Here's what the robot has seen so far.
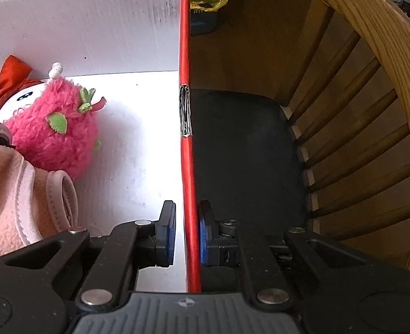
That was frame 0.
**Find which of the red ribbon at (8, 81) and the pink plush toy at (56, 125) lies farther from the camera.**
red ribbon

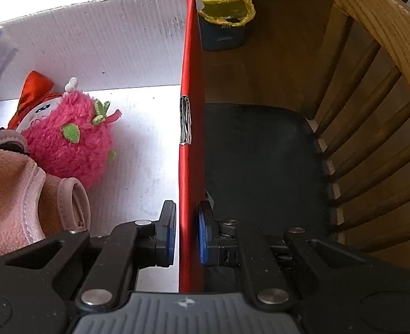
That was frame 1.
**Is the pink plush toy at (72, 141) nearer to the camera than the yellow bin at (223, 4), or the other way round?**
pink plush toy

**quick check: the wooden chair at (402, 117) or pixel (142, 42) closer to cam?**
pixel (142, 42)

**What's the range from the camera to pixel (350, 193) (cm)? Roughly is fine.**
52

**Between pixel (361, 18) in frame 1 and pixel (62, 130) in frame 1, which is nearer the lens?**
pixel (62, 130) in frame 1

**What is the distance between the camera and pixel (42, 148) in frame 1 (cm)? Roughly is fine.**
18

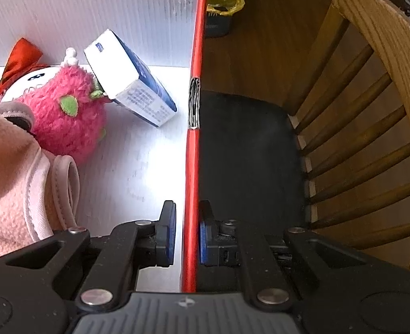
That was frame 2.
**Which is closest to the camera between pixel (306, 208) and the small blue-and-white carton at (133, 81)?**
small blue-and-white carton at (133, 81)

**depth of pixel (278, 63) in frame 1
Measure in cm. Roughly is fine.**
119

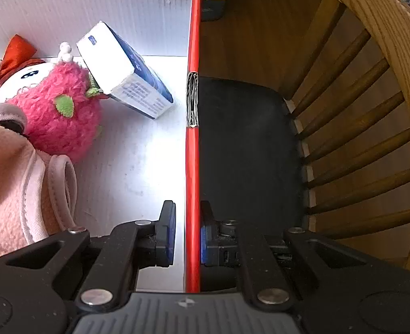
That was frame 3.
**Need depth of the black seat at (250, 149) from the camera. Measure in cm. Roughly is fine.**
59

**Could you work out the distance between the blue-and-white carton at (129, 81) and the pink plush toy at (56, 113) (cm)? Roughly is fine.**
5

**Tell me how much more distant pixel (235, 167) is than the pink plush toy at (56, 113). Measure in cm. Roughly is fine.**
42

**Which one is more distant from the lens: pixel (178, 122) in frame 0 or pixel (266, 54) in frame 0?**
pixel (266, 54) in frame 0

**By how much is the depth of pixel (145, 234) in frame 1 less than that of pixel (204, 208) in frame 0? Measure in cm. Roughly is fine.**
3

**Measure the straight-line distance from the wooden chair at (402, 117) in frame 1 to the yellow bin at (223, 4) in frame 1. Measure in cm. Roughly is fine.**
88

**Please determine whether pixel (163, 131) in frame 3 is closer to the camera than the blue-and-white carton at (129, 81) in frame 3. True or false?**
false

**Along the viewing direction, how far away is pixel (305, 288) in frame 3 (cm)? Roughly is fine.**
7

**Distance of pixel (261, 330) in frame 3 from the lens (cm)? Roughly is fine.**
5

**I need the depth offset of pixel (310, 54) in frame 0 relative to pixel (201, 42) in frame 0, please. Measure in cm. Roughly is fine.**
-68

